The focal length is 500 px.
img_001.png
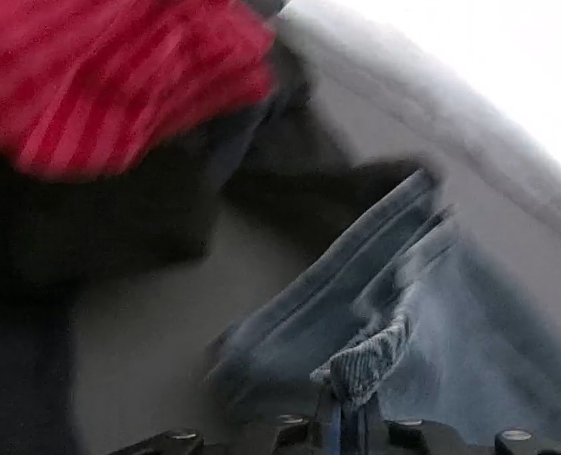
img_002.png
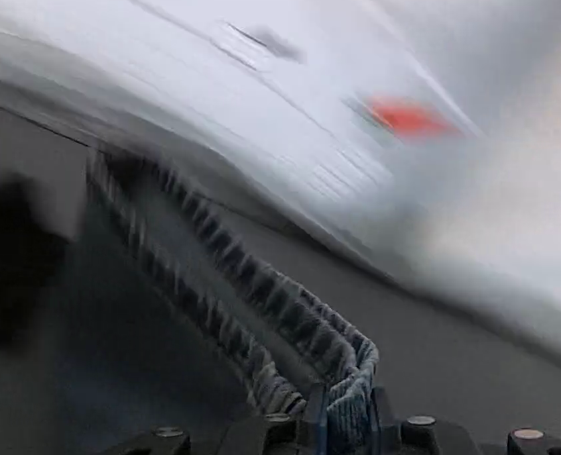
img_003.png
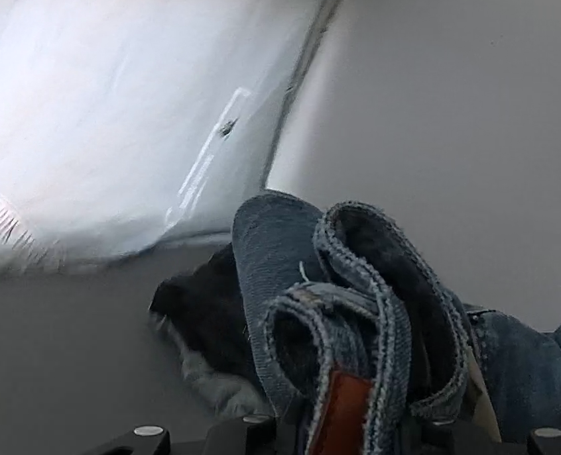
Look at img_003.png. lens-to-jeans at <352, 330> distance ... 11.9 cm
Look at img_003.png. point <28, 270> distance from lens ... 58.2 cm
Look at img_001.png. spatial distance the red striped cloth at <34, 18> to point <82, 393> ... 15.4 cm
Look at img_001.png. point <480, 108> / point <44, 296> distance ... 39.0 cm
